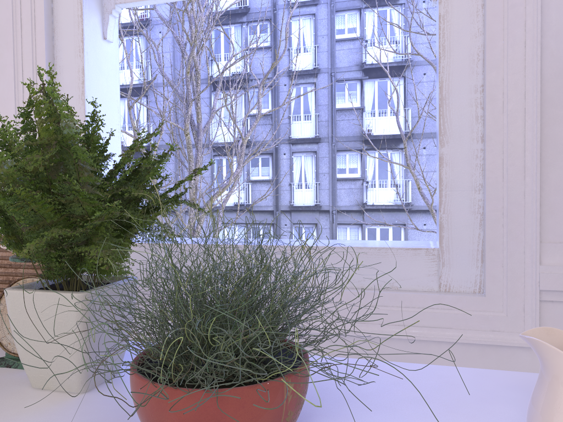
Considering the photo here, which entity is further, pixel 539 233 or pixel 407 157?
pixel 407 157

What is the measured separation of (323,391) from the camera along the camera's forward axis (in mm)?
801

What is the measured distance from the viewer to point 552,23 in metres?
1.09

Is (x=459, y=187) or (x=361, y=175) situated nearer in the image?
(x=459, y=187)

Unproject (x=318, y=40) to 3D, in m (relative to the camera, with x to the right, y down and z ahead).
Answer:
(0.35, -1.61, 4.60)

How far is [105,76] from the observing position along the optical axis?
1575mm

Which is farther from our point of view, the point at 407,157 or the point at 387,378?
the point at 407,157

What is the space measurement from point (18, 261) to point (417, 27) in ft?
13.8

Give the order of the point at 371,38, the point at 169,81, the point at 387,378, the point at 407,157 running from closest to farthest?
the point at 387,378 < the point at 407,157 < the point at 169,81 < the point at 371,38

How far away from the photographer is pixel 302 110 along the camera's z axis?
4.67m

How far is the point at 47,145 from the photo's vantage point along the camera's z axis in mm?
741

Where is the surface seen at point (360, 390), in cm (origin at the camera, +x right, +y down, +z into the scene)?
(13, 30, 80)

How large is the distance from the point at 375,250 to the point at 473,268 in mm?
238

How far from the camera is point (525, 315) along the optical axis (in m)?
1.12

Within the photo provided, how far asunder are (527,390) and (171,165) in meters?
4.62

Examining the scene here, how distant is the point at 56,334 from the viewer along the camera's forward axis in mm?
783

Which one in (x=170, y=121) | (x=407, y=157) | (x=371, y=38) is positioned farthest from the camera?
(x=371, y=38)

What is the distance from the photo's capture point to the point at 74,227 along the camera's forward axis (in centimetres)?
80

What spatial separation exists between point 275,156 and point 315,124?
0.50 metres

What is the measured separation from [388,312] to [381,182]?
3.38 meters

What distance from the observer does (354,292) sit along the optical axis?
4.06ft

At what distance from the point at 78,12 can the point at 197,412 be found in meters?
1.35

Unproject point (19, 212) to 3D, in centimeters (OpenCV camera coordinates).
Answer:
(-38, 0, 71)
